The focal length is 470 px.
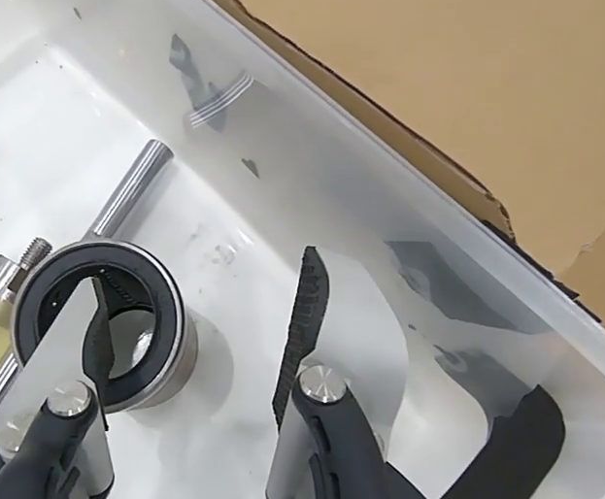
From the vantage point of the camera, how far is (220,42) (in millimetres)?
132

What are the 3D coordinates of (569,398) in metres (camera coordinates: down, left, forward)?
(0.039, -0.066, 0.128)

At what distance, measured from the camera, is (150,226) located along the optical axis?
0.21m

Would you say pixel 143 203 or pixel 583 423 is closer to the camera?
pixel 583 423

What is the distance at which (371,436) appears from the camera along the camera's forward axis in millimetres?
83

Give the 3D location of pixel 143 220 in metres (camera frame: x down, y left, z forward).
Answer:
(-0.011, 0.074, 0.208)

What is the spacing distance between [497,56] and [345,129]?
0.09m

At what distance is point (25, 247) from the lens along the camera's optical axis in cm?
19.8

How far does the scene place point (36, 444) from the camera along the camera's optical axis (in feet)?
0.24

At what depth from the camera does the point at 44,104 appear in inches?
8.72

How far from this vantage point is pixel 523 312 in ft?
0.39

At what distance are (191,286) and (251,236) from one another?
35 mm

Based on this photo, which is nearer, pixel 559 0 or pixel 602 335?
pixel 602 335

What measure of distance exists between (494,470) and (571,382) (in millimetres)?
35

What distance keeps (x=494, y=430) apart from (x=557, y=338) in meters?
0.05

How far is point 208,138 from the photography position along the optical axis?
0.19m

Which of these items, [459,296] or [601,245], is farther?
[601,245]

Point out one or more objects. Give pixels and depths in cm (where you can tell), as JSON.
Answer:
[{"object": "black-rimmed sleeve", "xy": [174, 324]}, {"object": "steel rod", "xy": [130, 185], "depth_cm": 21.1}, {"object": "clear tray", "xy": [295, 97]}]
